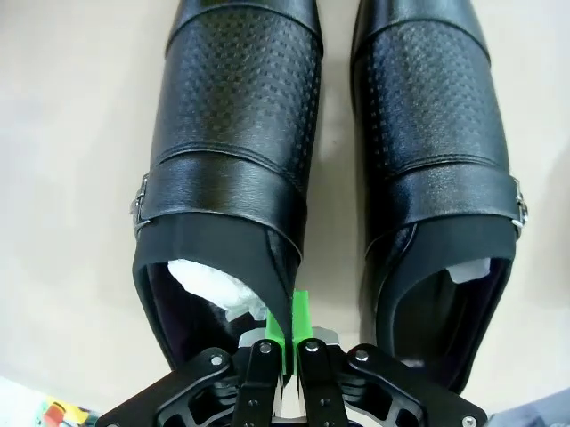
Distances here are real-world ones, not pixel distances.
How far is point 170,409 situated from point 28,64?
0.841 ft

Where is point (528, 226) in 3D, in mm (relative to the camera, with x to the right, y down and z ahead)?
(194, 4, 206)

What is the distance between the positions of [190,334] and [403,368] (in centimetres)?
10.1

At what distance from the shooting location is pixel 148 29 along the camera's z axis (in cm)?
16.6

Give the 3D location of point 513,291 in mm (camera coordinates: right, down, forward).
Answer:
(198, 61, 226)

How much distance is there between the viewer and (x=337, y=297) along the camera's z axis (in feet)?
0.748

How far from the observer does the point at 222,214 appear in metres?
0.104

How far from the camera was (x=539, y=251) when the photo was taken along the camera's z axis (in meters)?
0.213

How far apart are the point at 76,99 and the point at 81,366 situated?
0.263 metres

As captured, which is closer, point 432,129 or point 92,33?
point 432,129

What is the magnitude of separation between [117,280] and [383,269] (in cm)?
20.2

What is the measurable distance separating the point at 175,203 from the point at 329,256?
0.134 meters

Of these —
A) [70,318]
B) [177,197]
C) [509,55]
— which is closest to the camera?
[177,197]

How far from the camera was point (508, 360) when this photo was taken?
0.255m

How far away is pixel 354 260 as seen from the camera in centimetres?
21.7

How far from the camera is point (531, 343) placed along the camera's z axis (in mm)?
249

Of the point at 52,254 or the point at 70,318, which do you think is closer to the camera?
the point at 52,254

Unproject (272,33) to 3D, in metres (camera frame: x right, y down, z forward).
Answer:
(-0.005, -0.078, 0.119)

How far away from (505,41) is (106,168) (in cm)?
29.2

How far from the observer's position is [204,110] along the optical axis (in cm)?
11.4

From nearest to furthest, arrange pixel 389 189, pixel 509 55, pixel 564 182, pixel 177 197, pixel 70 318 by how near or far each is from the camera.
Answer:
pixel 177 197 → pixel 389 189 → pixel 509 55 → pixel 564 182 → pixel 70 318

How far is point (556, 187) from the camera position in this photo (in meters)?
0.194

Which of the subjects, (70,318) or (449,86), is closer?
(449,86)
